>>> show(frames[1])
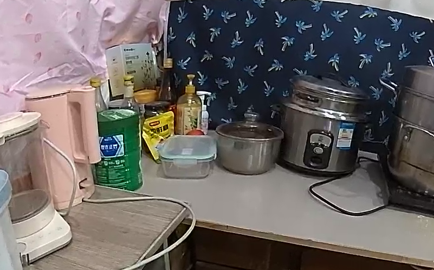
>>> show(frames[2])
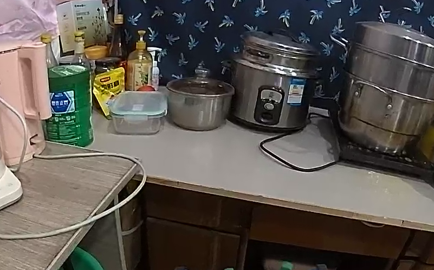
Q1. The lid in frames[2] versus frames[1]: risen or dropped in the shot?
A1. Risen.

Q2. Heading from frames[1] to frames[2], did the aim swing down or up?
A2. Down.

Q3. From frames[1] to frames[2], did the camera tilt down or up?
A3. Down.

